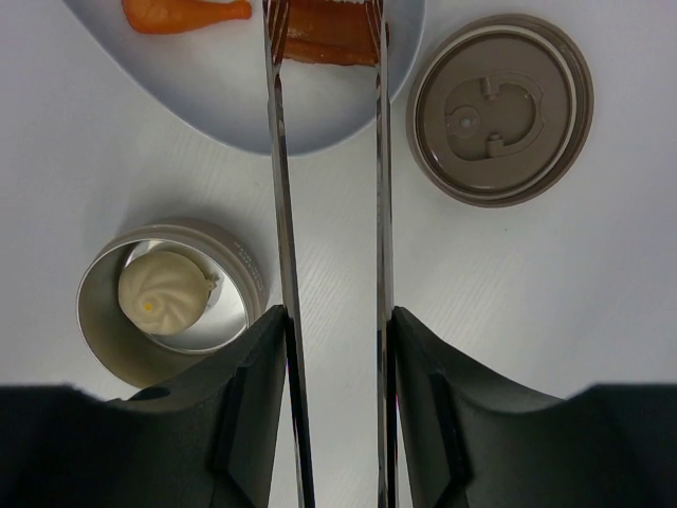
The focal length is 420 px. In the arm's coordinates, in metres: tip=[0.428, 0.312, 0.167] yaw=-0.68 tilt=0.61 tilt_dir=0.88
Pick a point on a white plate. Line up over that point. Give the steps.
White plate: pixel (205, 73)
Going straight down, the gripper lands at: (339, 230)
Offset right in the image ≈ -0.081 m
Offset up in the image ≈ 0.104 m
Image right, in the arm's axes = (cos(yaw), sin(yaw)) = (cos(-0.68), sin(-0.68)) = (0.778, -0.629)
Image up, in the arm's axes = (-sin(yaw), cos(yaw)) = (0.629, 0.778)
Move = offset right * image right + offset up * image up = -0.081 * (0.778, -0.629) + 0.104 * (0.629, 0.778) = (0.002, 0.132) m
New position = tip + move = (0.428, 0.312) + (0.002, 0.132) = (0.430, 0.444) m
Length of the move = sqrt(0.002^2 + 0.132^2) = 0.132 m
Already lined up (within 0.02 m)? 0.132 >= 0.02, so no
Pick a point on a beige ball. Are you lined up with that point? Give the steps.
Beige ball: pixel (163, 288)
Going straight down, the gripper lands at: (339, 230)
Offset right in the image ≈ -0.115 m
Offset up in the image ≈ -0.028 m
Image right, in the arm's axes = (cos(yaw), sin(yaw)) = (cos(-0.68), sin(-0.68)) = (0.778, -0.629)
Image up, in the arm's axes = (-sin(yaw), cos(yaw)) = (0.629, 0.778)
Move = offset right * image right + offset up * image up = -0.115 * (0.778, -0.629) + (-0.028) * (0.629, 0.778) = (-0.107, 0.051) m
New position = tip + move = (0.428, 0.312) + (-0.107, 0.051) = (0.321, 0.363) m
Length of the move = sqrt((-0.107)^2 + 0.051^2) = 0.119 m
Lined up (within 0.02 m)? 0.119 >= 0.02, so no
